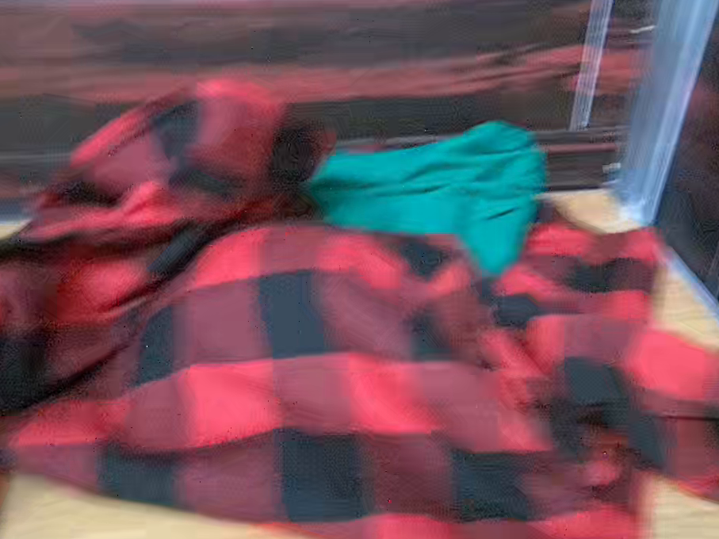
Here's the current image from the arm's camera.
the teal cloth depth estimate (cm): 41.1
